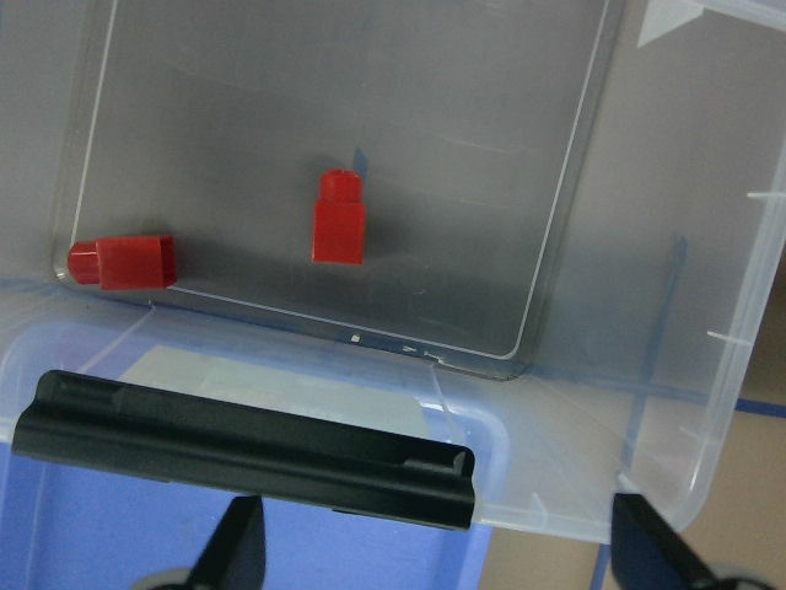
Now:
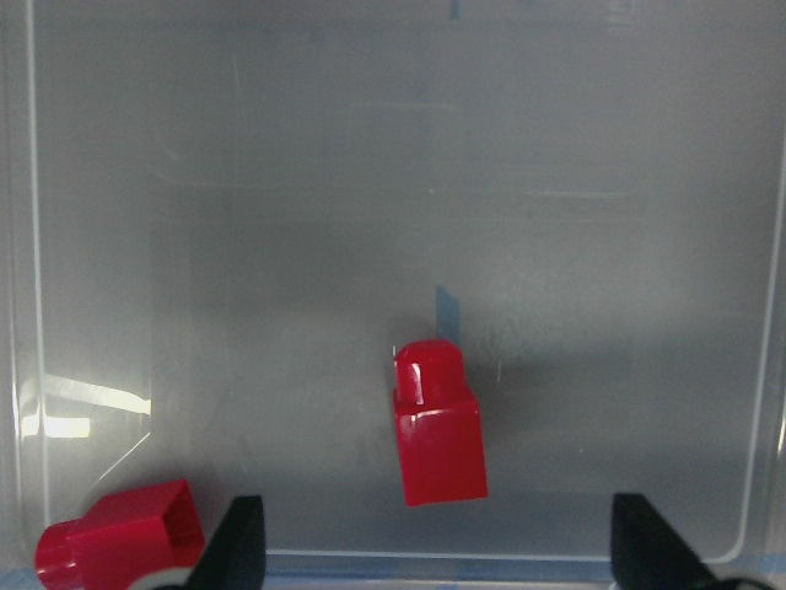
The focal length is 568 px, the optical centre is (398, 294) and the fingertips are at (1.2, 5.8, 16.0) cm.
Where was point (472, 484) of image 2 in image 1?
[353, 254]
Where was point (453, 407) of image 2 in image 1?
[349, 204]
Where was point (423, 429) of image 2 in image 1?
[328, 214]
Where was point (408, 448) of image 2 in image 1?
[318, 225]
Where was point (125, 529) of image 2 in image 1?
[136, 243]
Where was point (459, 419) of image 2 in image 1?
[352, 212]
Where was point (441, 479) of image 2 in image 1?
[335, 247]
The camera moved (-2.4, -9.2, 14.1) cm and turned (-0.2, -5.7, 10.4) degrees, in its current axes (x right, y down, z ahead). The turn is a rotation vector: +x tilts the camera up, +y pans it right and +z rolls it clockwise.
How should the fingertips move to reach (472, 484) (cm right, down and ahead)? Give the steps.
Same point in image 1: (353, 254)
Lens distortion: small
Without the rotation = (353, 254) rotated by (0.2, 5.7, -10.4) degrees = (403, 256)
Parallax in y = 256 - 484 = -228 px
Pixels from centre = 256 - 294 = -38 px
Depth = (focal length * move down - pixels from centre * move ahead) / parallax = (568 * (-9.2) - (-38) * 14.1) / (-228) = (-5225.6 - (-535.8)) / (-228) = -4689.8 / (-228) = 20.6 cm
Right of the camera = (x - centre x) * depth / focal length = (472 - 398) * 20.6 / 568 = 2.7 cm
Down from the camera = (y - centre y) * depth / focal length = (484 - 294) * 20.6 / 568 = 6.9 cm
From the fingertips = (right, down, depth) - fingertips = (2.7, 6.9, 20.6) - (1.2, 5.8, 16.0) = (1.5, 1.1, 4.6) cm
Between the fingers? no
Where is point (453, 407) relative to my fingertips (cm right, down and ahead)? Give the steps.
Same point in image 1: (349, 204)
Lens distortion: small
Without the rotation = (349, 204) rotated by (0.2, 5.7, -10.4) degrees = (390, 208)
Parallax in y = 208 - 407 = -199 px
Pixels from centre = 208 - 294 = -86 px
Depth = (focal length * move down - pixels from centre * move ahead) / parallax = (568 * (-9.2) - (-86) * 14.1) / (-199) = (-5225.6 - (-1212.6)) / (-199) = -4013 / (-199) = 20.2 cm
Right of the camera = (x - centre x) * depth / focal length = (453 - 398) * 20.2 / 568 = 2.0 cm
Down from the camera = (y - centre y) * depth / focal length = (407 - 294) * 20.2 / 568 = 4.0 cm
From the fingertips = (right, down, depth) - fingertips = (2.0, 4.0, 20.2) - (1.2, 5.8, 16.0) = (0.8, -1.8, 4.2) cm
Between the fingers? no
